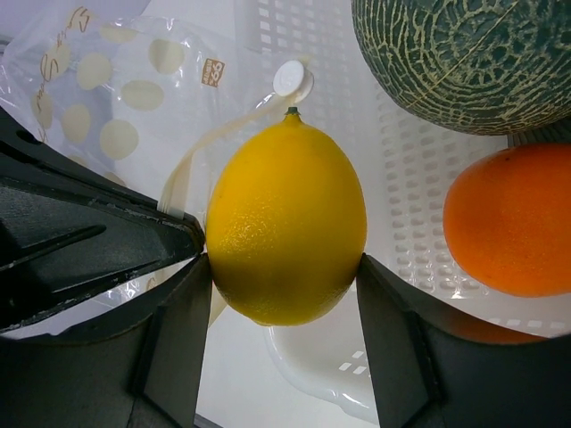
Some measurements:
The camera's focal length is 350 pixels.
With the perforated basket at [407, 160] as the destination, does the orange at [508, 204] travel closer to the camera or farther from the camera?
Answer: farther
Versus the lemon at [286, 218], is the orange at [508, 204] further right or further left in the image?
Answer: right
Based on the image, is the lemon at [286, 218] less than 1 in across?
Answer: no
If the robot picked up the lemon at [286, 218] and set it down at the perforated basket at [407, 160], would the object move farther from the camera or closer to the camera?
Answer: farther
